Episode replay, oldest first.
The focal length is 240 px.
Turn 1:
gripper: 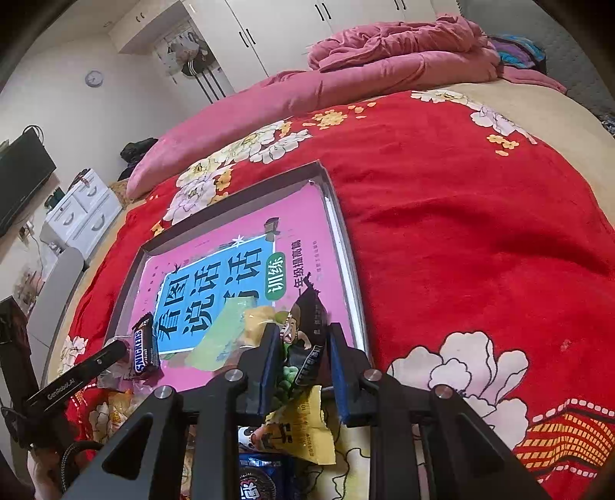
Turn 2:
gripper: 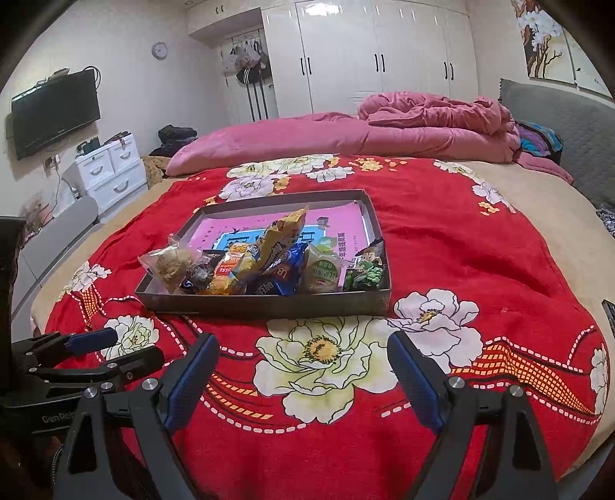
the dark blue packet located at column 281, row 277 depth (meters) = 0.22
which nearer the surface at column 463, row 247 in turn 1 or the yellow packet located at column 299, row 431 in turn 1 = yellow packet located at column 299, row 431 in turn 1
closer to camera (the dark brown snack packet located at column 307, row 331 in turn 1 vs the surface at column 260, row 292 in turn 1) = dark brown snack packet located at column 307, row 331 in turn 1
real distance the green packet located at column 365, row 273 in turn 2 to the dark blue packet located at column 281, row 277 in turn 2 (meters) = 0.08
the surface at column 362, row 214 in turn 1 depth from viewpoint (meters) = 0.20
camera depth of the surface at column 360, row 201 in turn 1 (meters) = 0.21
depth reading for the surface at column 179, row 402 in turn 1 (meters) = 0.06
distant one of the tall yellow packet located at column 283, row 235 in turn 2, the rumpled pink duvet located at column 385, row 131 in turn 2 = rumpled pink duvet
